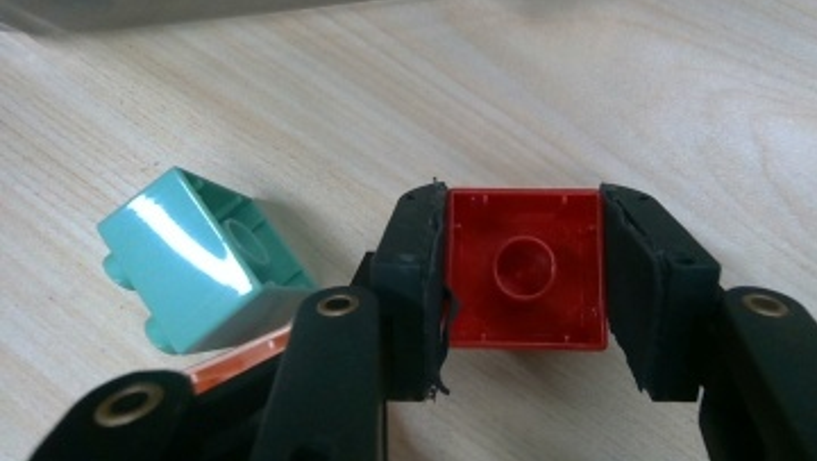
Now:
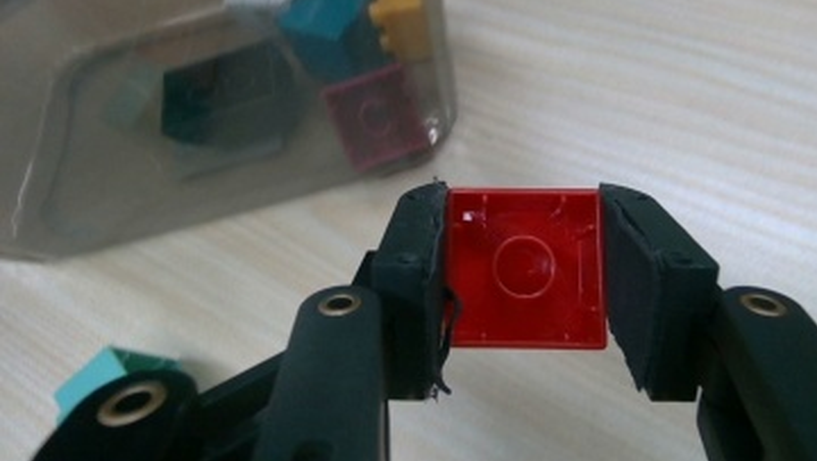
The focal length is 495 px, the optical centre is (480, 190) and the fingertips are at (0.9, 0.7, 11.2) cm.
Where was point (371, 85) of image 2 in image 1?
out of view
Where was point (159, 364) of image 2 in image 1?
[235, 201]
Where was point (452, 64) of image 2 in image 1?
out of view
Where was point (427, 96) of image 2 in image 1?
out of view
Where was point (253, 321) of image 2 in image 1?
[360, 159]
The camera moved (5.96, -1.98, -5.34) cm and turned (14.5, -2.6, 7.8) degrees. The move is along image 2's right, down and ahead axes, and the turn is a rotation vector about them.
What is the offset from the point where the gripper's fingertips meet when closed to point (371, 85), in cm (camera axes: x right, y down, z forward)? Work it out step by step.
Match in image 1: out of view, so can't triangulate
Depth by eye: about 17.8 cm
Right of the camera = (x - centre x) * depth / focal length = (371 - 480) * 17.8 / 495 = -3.9 cm
Down from the camera = (y - centre y) * depth / focal length = (85 - 190) * 17.8 / 495 = -3.8 cm
From the fingertips = (right, down, depth) - fingertips = (-3.9, -3.8, 17.8) - (0.9, 0.7, 11.2) = (-4.8, -4.5, 6.6) cm
Between the fingers? no
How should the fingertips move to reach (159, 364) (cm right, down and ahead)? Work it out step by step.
Match in image 1: (235, 201)
Lens distortion: small
Corrected for the turn = (235, 201) rotated by (-14.5, 2.6, -7.8) degrees = (264, 361)
Disparity in x = 264 - 159 = 105 px
Pixels from centre = 264 - 480 = -216 px
Depth = (focal length * move right - pixels from centre * move ahead) / disparity = (495 * 5.96 - (-216) * (-5.34)) / 105 = (2950.2 - 1153.44) / 105 = 1796.76 / 105 = 17.1 cm
Right of the camera = (x - centre x) * depth / focal length = (159 - 480) * 17.1 / 495 = -11.1 cm
Down from the camera = (y - centre y) * depth / focal length = (364 - 190) * 17.1 / 495 = 6.0 cm
From the fingertips = (right, down, depth) - fingertips = (-11.1, 6.0, 17.1) - (0.9, 0.7, 11.2) = (-12.0, 5.3, 5.9) cm
Between the fingers? no
